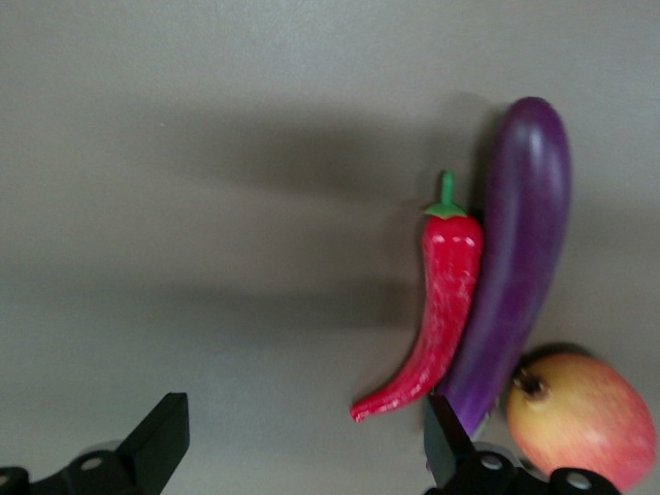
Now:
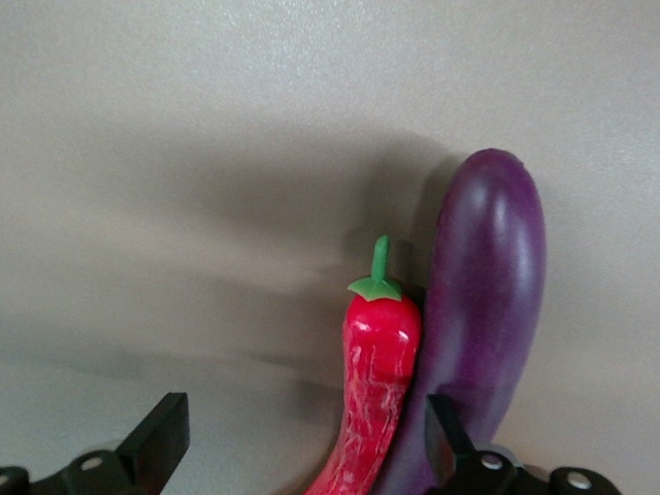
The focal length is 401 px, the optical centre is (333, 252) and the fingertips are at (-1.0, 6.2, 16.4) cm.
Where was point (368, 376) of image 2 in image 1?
[448, 274]
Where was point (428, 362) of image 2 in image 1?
[490, 259]
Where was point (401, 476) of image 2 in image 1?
[475, 347]
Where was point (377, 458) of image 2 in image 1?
[456, 336]
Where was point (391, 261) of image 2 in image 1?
[454, 189]
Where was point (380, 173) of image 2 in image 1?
[440, 125]
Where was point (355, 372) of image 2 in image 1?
[437, 272]
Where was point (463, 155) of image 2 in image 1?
[503, 103]
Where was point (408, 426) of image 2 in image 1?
[478, 309]
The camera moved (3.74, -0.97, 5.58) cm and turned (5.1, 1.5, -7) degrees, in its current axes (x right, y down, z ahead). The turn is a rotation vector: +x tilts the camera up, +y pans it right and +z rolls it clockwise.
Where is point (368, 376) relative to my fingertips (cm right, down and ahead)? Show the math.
In image 1: (448, 274)
Lens distortion: small
With the camera's turn undone = (448, 274) rotated by (-5.1, -1.5, 7) degrees = (432, 323)
Disparity in x = 432 − 368 = 64 px
Pixels from centre = 432 − 333 = 99 px
Depth = (focal length × move right − pixels from centre × move ahead) / disparity = (401 × 3.74 − 99 × 5.58) / 64 = (1499.74 − 552.42) / 64 = 947.32 / 64 = 14.8 cm
Right of the camera = (x − centre x) × depth / focal length = (368 − 333) × 14.8 / 401 = 1.3 cm
Down from the camera = (y − centre y) × depth / focal length = (376 − 252) × 14.8 / 401 = 4.6 cm
Offset = (right, down, depth) − fingertips = (1.3, 4.6, 14.8) − (-1.0, 6.2, 16.4) = (2.3, -1.6, -1.6) cm
Would the fingertips close on that exact spot? maybe
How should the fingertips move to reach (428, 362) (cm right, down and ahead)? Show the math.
In image 1: (490, 259)
Lens distortion: small
With the camera's turn undone = (490, 259) rotated by (-5.1, -1.5, 7) degrees = (475, 313)
Disparity in y = 313 − 362 = -49 px
Pixels from centre = 313 − 252 = 61 px
Depth = (focal length × move down − pixels from centre × move ahead) / disparity = (401 × (-0.97) − 61 × 5.58) / (-49) = (-388.97 − 340.38) / (-49) = -729.35 / (-49) = 14.9 cm
Right of the camera = (x − centre x) × depth / focal length = (428 − 333) × 14.9 / 401 = 3.5 cm
Down from the camera = (y − centre y) × depth / focal length = (362 − 252) × 14.9 / 401 = 4.1 cm
Offset = (right, down, depth) − fingertips = (3.5, 4.1, 14.9) − (-1.0, 6.2, 16.4) = (4.5, -2.1, -1.5) cm
Would the fingertips close on that exact spot? no
